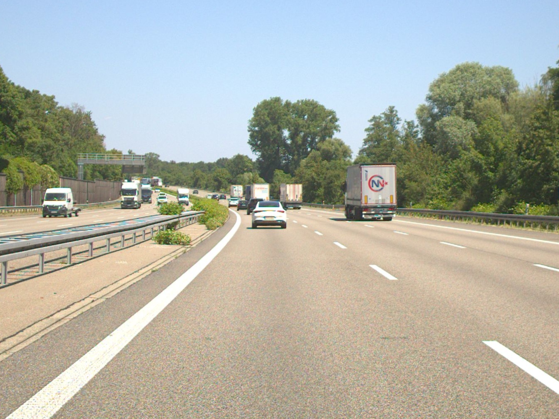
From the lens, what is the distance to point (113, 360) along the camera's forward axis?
13.5m

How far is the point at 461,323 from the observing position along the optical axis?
1746cm

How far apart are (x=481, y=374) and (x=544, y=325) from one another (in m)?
4.95

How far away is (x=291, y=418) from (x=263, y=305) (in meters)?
10.4

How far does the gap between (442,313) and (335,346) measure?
4305mm

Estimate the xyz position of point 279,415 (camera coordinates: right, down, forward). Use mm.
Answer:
(3, 1443, 10143)

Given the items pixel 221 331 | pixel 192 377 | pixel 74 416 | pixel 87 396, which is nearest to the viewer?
pixel 74 416

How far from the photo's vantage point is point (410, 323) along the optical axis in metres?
17.6

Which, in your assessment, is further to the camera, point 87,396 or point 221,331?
point 221,331

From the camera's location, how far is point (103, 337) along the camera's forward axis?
15.7 metres

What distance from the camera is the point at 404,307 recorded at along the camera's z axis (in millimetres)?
20046

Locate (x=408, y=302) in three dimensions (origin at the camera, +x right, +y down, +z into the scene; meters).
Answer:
(1.86, 1.33, 20.77)

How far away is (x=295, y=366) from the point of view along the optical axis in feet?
43.2

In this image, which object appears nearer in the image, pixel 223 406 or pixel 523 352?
pixel 223 406

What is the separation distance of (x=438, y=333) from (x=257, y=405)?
598cm

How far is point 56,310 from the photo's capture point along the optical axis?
64.0 ft

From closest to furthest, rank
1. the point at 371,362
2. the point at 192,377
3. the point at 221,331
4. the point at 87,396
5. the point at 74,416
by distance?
1. the point at 74,416
2. the point at 87,396
3. the point at 192,377
4. the point at 371,362
5. the point at 221,331

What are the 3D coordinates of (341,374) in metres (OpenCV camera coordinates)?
(0.53, 1.42, 12.45)

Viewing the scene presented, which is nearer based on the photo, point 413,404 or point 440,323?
point 413,404

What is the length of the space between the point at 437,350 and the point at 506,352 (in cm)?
68

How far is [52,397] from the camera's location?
10998mm

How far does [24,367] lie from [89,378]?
99 centimetres

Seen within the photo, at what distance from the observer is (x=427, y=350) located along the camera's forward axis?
1434 centimetres
